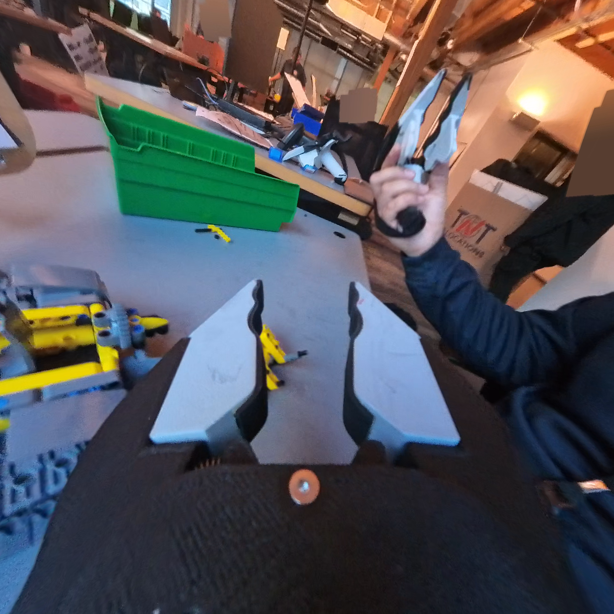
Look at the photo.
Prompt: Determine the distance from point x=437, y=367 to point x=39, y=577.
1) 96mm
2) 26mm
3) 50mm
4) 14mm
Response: 1

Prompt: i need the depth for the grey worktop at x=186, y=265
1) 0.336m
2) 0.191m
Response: 1

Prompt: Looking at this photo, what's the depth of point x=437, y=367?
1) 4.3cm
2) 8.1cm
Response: 2

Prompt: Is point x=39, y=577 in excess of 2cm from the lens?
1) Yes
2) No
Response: 1

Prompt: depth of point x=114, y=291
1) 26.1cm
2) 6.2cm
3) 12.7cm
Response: 1

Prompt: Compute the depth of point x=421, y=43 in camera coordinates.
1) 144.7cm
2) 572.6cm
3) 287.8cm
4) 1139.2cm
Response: 3

